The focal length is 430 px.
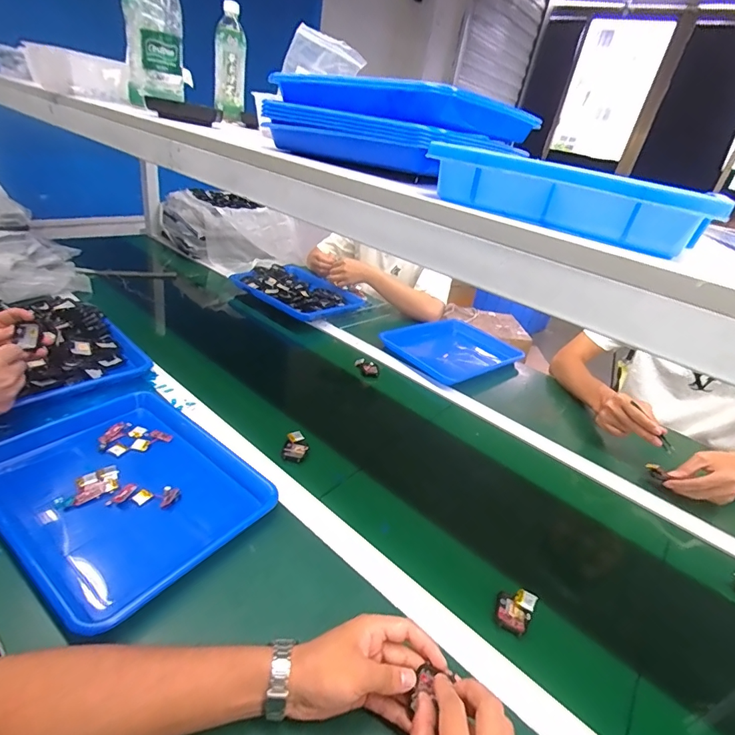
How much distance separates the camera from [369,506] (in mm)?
604

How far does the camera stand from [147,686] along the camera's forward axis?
33.4 cm

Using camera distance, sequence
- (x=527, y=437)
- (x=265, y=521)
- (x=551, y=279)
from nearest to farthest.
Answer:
(x=551, y=279), (x=265, y=521), (x=527, y=437)

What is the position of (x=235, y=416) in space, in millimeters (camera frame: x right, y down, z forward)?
(-336, 124, 1085)

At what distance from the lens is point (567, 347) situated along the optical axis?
3.465 ft

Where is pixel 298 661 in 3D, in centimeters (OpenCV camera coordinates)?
(-5.8, 24.9, 36.3)

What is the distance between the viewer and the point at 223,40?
2.835 feet

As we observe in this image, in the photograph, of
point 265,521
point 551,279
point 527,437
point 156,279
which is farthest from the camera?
point 156,279

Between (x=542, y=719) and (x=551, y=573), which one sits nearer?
(x=542, y=719)

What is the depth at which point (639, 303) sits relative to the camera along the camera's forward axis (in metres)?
0.287

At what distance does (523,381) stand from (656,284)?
2.572ft

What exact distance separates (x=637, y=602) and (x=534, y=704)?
785 millimetres

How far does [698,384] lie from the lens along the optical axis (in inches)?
35.94

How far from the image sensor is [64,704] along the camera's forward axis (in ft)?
1.025

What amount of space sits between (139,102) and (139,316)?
511mm

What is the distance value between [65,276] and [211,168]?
0.629 metres

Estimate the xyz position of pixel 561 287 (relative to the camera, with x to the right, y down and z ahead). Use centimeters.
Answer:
(14.4, -6.0, 31.7)

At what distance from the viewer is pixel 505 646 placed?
468 mm

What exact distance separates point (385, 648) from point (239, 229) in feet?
3.980

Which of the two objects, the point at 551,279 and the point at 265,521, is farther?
the point at 265,521

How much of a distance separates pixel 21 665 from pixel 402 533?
397 millimetres

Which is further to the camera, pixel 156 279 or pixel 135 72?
pixel 156 279

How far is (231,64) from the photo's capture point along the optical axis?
890 mm
